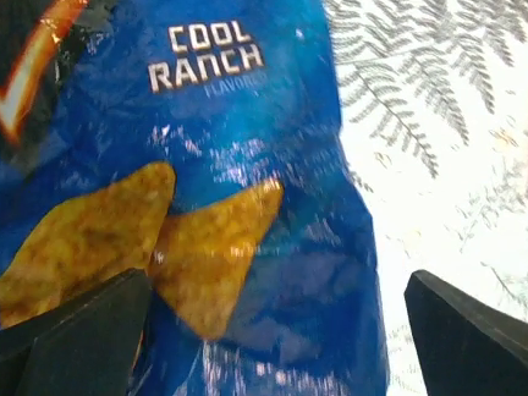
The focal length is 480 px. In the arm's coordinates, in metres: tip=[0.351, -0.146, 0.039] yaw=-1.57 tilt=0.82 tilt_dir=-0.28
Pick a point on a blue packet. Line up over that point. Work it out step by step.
Blue packet: at (73, 54)
Where the gripper would land: (274, 278)
Gap right in the picture ≈ -0.056 m
Gap up in the picture ≈ 0.065 m
Picture right, in the arm's axes = (cos(yaw), sin(yaw)) = (cos(-1.57), sin(-1.57)) = (0.001, -1.000)
Picture up, in the arm's axes = (-sin(yaw), cos(yaw)) = (1.000, 0.001)
Move = gap right · picture right + gap up · picture up = -0.056 · (0.001, -1.000) + 0.065 · (1.000, 0.001) = (0.065, 0.056) m
Goal = tip + move = (0.351, -0.146) + (0.065, 0.056) = (0.416, -0.090) m
Length of the move = √(0.065² + 0.056²) = 0.086 m
Lined up to begin with (within 0.02 m)? 0.086 ≥ 0.02, so no
